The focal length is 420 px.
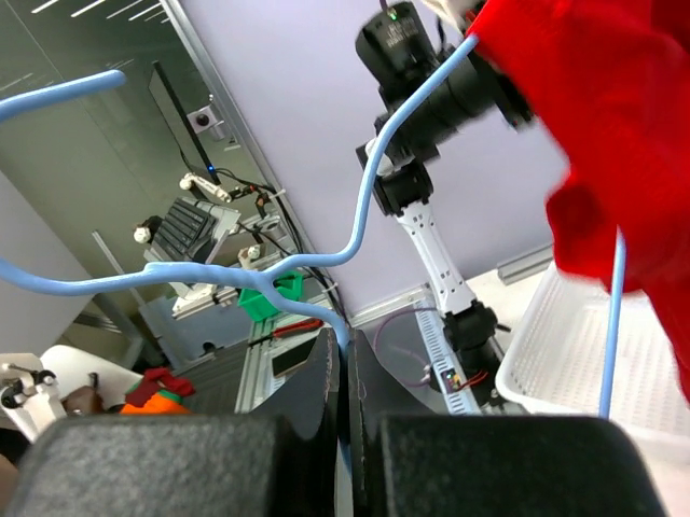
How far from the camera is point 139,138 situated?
185.0cm

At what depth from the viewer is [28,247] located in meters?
1.821

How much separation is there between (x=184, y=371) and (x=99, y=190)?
1.001 m

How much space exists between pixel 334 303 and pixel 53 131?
1.621 metres

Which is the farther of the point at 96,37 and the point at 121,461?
the point at 96,37

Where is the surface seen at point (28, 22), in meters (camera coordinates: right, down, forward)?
(-1.236, -0.930, 1.614)

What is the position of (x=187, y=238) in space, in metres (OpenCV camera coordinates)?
(-0.324, -0.049, 0.842)

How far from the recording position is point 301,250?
92.7 centimetres

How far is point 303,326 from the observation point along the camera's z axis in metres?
1.063

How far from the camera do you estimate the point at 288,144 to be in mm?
822

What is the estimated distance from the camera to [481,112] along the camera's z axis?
1.165ft

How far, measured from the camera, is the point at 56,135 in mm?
1812

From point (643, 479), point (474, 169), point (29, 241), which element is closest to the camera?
point (643, 479)

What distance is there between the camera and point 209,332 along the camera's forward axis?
2.301 meters

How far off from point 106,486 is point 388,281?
103.7cm

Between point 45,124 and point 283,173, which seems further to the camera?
point 45,124

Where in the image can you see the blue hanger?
[205, 270]

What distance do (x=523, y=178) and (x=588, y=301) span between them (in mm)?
296
